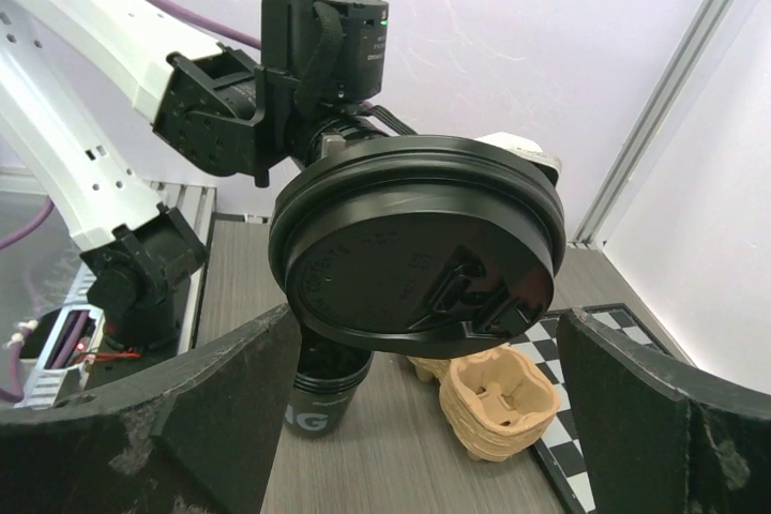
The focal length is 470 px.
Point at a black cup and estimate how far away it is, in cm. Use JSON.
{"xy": [333, 366], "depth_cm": 44.9}
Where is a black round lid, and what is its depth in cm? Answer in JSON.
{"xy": [418, 232], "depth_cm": 11.7}
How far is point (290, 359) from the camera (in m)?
0.140
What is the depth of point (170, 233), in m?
0.423
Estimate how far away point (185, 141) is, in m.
0.298
